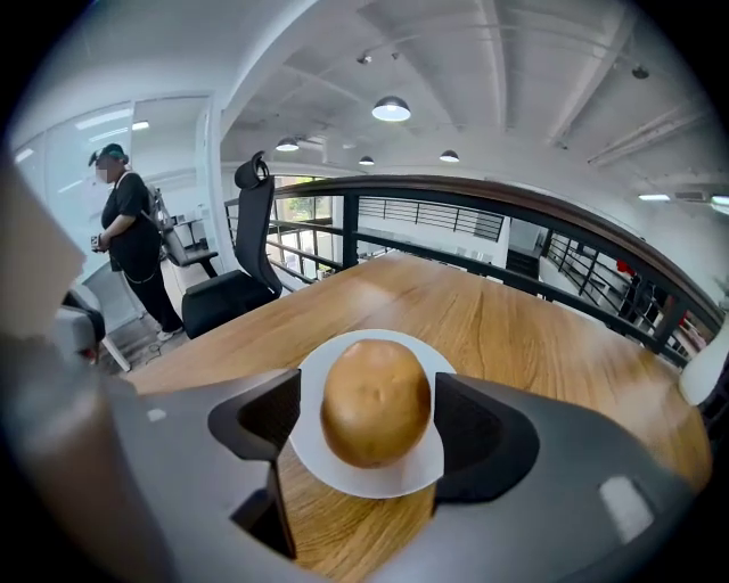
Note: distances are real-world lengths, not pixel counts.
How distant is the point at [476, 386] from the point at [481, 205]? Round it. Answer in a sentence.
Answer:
The distance of the point at [481, 205] from the point at [476, 386] is about 49 cm.
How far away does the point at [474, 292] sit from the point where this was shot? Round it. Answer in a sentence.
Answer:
The estimated depth of the point at [474, 292] from the camera is 32 cm.
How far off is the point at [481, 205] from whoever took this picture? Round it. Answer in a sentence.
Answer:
The point at [481, 205] lies at roughly 38 cm from the camera.
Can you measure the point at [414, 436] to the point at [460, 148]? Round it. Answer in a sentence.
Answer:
Going straight from the point at [414, 436] to the point at [460, 148] covers 635 cm.
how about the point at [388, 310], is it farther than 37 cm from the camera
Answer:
no
